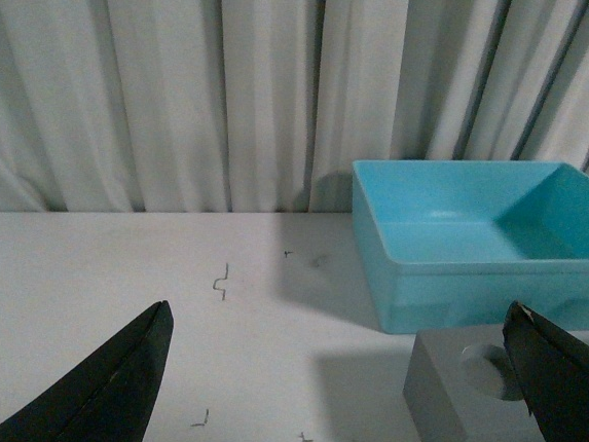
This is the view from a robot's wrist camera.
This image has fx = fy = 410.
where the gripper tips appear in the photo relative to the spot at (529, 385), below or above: above
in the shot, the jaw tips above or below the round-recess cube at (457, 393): above
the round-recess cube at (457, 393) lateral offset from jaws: 4.1 inches right
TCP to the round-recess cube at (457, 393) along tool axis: 4.1 inches
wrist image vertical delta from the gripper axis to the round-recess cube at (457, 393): 6.8 inches down
